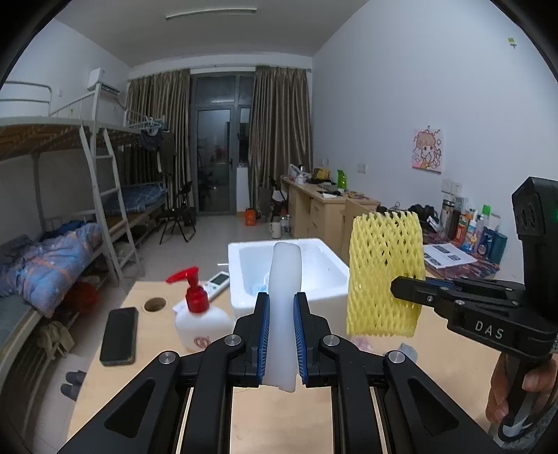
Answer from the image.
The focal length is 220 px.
- Point (x=451, y=148) to point (x=209, y=131), how far?
[A] 354 cm
[B] 690 cm
- A
- Depth to point (x=447, y=175), please.
[A] 101 cm
[B] 452 cm
[C] 274 cm
[D] 166 cm
- A
- What depth would a depth sensor at the camera report for point (x=114, y=246)?
[A] 179 cm
[B] 307 cm
- A
- How distant is point (x=447, y=175) from point (x=198, y=219)?
[A] 115 cm
[B] 245 cm
[C] 168 cm
[D] 359 cm
- D
- What's the camera depth reading for point (x=198, y=219)?
[A] 358 cm
[B] 178 cm
- A
- distance from point (x=379, y=388) to point (x=119, y=362)?
[A] 41 cm
[B] 90 cm
- A
- What distance is point (x=451, y=148) from the camera at?
[A] 50 cm
[B] 172 cm
[C] 317 cm
[D] 93 cm
- D
